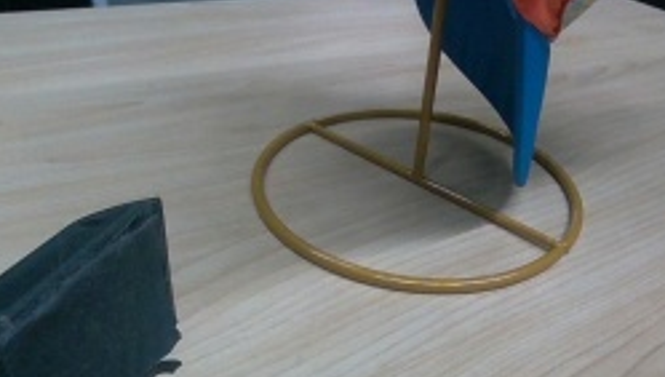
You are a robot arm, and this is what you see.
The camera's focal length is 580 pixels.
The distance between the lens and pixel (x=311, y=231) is 251 mm.
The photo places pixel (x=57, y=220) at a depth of 255 mm.
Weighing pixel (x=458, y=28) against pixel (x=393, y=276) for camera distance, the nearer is pixel (x=393, y=276).
